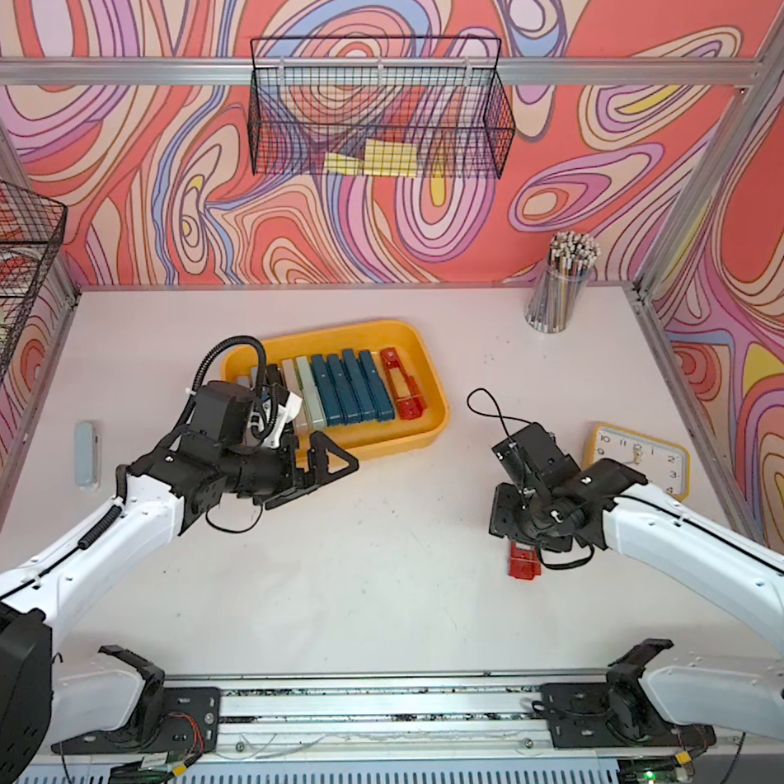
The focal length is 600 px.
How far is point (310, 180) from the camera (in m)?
1.094
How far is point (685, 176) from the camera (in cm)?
108.1
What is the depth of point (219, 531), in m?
0.715
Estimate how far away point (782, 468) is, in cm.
89.8
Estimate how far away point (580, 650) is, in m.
0.820
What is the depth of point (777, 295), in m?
0.900
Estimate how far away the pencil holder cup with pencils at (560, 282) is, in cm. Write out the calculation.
Opposite edges: (541, 331), (579, 233)
True span ≈ 19.9 cm
Span in the image = √((579 - 541)² + (331 - 233)²) = 105 px
Depth = focal length × true span / span in the image = 600 × 19.9 / 105 = 113.7 cm
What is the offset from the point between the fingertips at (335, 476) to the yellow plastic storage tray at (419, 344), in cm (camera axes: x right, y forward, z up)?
14.7, 25.5, 17.5
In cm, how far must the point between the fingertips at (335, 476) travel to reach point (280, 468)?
10.2
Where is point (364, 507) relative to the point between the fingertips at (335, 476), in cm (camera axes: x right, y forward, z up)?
4.6, 13.3, -7.7
